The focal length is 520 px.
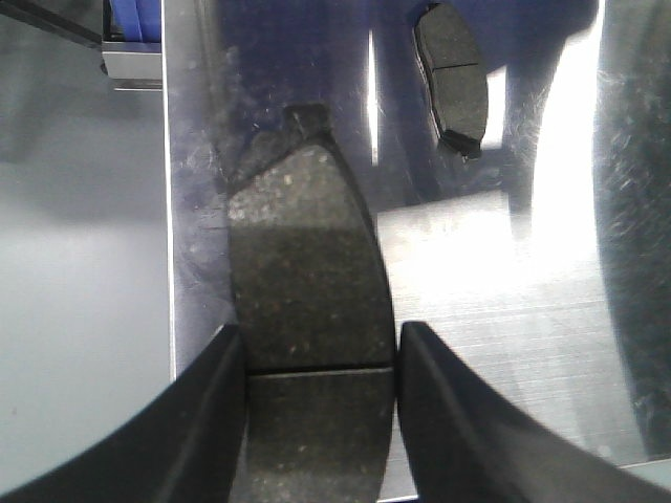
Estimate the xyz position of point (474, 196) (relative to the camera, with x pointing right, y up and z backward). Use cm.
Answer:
(9.2, 1.9, -31.3)

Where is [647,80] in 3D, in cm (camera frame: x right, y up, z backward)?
(21.6, 9.8, -34.5)

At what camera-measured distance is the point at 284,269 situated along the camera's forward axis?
0.378 ft

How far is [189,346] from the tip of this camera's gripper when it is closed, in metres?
0.18

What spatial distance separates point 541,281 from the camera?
29.9 cm

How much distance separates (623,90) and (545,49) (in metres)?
0.06

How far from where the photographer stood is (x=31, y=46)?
1259 mm

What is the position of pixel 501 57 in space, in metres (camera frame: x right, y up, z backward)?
(0.118, 0.113, -0.344)

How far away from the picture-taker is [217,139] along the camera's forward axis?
31.4cm

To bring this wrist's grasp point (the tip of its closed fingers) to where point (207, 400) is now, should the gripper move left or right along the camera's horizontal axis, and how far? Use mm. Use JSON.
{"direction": "left", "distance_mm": 19}

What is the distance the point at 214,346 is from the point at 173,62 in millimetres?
270

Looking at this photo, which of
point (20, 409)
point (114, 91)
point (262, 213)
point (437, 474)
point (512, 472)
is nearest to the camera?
point (512, 472)

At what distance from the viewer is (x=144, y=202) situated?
113.8cm

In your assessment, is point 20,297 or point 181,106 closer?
point 181,106

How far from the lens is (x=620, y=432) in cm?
27.8

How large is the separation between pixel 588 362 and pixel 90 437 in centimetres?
97.1

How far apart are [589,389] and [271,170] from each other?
252 millimetres

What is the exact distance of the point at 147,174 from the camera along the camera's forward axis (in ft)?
3.78

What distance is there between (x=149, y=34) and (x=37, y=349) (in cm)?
64.8

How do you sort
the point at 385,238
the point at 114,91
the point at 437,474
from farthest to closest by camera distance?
the point at 114,91, the point at 385,238, the point at 437,474

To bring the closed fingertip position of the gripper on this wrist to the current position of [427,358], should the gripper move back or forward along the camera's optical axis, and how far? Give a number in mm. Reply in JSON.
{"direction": "back", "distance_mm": 22}

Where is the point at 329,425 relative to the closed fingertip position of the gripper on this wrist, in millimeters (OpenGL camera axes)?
(1, -16, 0)

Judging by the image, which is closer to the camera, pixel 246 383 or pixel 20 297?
pixel 246 383

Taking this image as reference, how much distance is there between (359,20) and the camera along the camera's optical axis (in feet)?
1.14

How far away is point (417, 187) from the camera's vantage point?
31.4 cm

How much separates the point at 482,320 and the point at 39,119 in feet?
3.99
